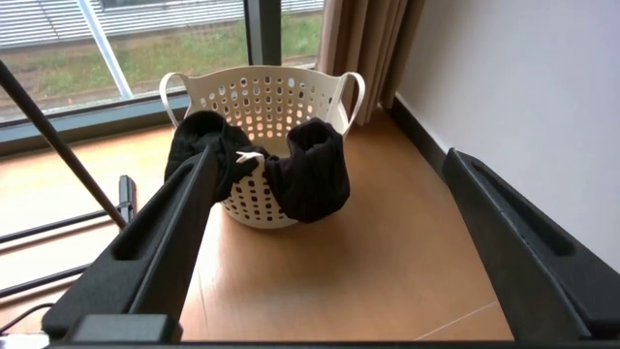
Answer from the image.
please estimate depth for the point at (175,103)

114.6cm.

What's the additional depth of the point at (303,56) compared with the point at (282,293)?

45.4cm.

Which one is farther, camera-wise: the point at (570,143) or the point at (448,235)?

The point at (448,235).

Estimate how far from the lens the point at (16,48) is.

90.9cm.

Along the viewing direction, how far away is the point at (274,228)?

89.4cm.

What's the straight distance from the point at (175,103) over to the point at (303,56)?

52.2cm.

